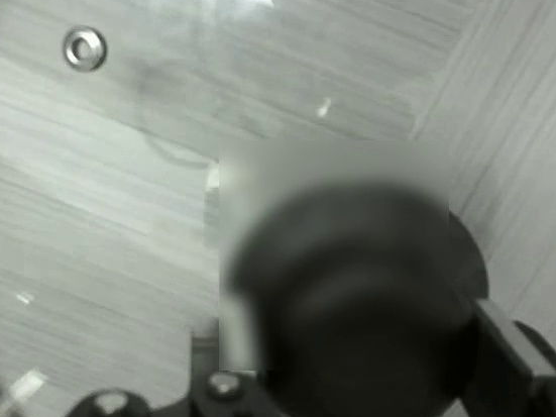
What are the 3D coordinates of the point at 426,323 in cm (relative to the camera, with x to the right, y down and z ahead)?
(3.0, 2.3, 15.0)

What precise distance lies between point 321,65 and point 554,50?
57 millimetres

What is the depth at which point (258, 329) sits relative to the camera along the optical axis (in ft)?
0.496

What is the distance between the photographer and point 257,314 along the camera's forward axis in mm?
154

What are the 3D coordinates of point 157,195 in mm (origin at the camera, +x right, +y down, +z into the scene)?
(-34, -4, 208)

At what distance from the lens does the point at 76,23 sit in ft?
0.635

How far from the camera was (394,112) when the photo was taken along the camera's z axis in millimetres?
200

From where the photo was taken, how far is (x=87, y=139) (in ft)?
0.664

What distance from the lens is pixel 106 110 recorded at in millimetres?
200

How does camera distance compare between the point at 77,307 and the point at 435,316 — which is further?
the point at 77,307

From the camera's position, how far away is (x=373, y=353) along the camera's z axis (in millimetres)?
149

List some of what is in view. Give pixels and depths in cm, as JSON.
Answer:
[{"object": "lid", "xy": [45, 190], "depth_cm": 20.7}]

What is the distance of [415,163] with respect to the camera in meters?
0.205

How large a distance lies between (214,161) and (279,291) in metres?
0.064

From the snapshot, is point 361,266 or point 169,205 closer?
point 361,266

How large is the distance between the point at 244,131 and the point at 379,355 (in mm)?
79

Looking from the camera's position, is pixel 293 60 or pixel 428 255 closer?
pixel 428 255

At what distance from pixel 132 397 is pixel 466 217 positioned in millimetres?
123
